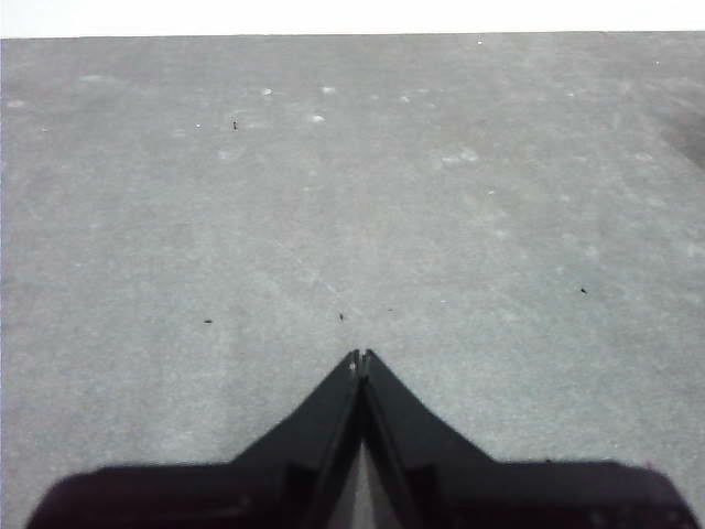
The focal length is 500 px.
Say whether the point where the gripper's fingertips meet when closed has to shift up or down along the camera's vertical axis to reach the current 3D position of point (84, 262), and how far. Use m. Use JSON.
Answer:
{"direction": "up", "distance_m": 0.029}

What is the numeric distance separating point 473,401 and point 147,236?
228 millimetres

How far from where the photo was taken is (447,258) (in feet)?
1.055

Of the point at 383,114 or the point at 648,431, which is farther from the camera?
the point at 383,114

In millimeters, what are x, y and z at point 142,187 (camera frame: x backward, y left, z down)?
(-373, 162, -58)

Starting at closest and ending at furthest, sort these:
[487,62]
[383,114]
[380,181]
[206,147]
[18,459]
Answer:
[18,459] → [380,181] → [206,147] → [383,114] → [487,62]

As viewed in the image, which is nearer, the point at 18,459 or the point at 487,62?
the point at 18,459

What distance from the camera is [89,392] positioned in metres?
0.235

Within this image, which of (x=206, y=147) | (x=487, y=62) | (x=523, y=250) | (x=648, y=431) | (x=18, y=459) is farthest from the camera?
(x=487, y=62)

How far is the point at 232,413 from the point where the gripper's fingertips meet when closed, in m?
0.119

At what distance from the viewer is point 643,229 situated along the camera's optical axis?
0.355m

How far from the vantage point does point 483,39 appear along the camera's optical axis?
693mm

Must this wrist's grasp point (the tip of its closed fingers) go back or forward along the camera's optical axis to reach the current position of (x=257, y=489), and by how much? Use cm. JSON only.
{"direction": "back", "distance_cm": 7.9}

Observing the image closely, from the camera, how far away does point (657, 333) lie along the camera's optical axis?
0.278 meters

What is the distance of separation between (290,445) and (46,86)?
57.6 centimetres

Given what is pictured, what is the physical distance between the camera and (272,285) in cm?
29.6

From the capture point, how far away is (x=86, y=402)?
0.230 meters

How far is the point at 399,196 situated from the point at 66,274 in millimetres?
225

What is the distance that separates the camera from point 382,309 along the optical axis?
28.4 cm

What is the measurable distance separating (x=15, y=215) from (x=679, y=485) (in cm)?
40.9

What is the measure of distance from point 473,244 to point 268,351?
0.156 m

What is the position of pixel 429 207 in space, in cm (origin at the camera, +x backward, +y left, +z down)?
(-36.8, -5.0, -4.3)

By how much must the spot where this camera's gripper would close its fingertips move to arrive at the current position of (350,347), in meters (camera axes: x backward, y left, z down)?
(-0.128, 0.005, 0.016)

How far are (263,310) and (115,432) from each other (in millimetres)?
94

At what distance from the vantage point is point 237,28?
26.54 inches

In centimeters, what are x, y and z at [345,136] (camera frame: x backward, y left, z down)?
(-45.5, 1.4, -11.8)

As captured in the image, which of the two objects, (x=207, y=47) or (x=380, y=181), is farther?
(x=207, y=47)
